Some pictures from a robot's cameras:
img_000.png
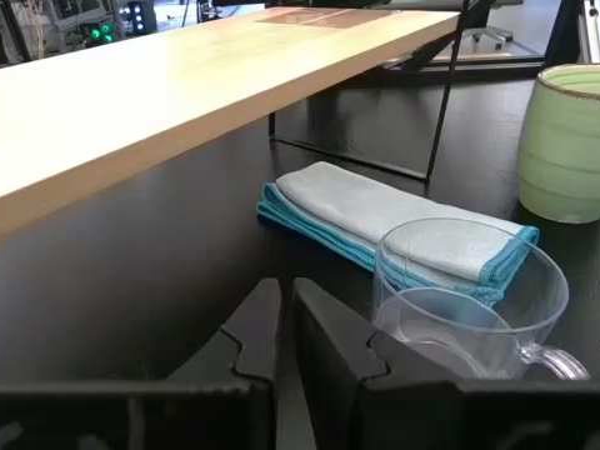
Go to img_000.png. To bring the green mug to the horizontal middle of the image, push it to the left.
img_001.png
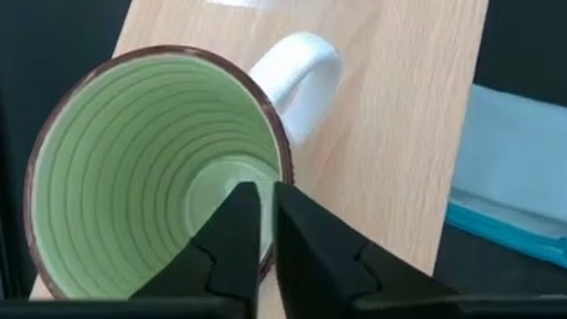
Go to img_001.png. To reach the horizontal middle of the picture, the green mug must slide right.
